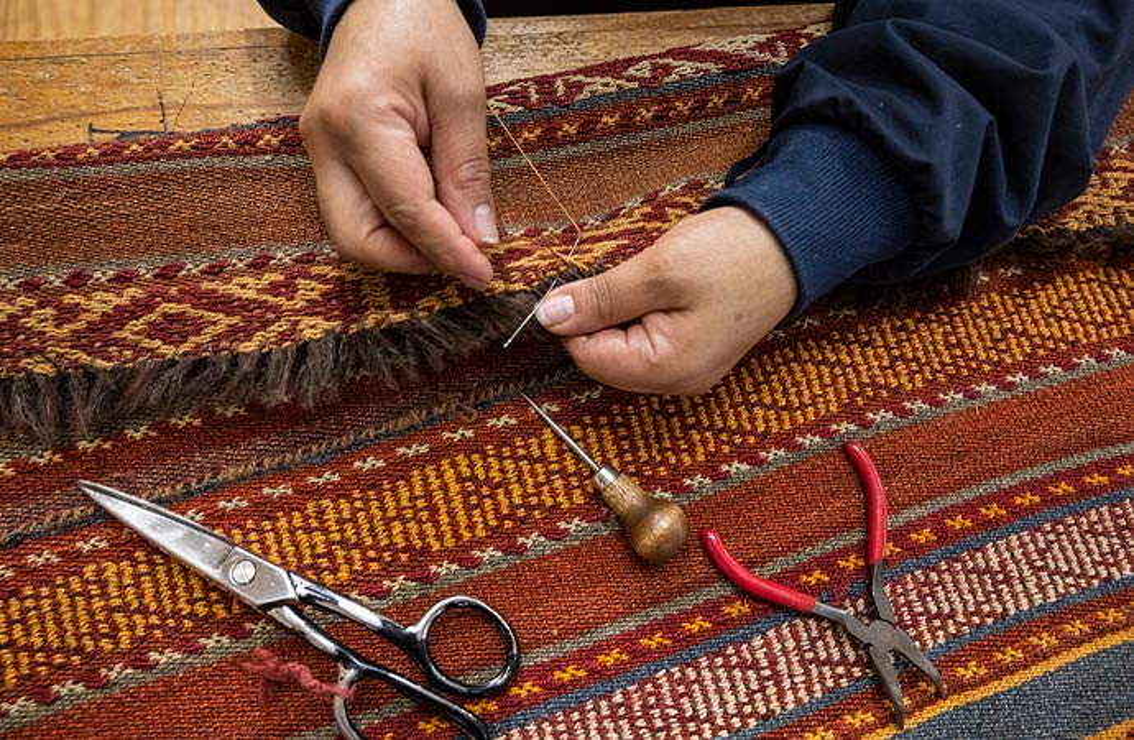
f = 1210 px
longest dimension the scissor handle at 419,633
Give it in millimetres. 107
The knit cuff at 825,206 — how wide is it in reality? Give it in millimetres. 84
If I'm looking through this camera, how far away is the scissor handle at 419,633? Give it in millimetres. 536
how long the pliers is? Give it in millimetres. 133
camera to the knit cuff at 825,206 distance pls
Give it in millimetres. 555
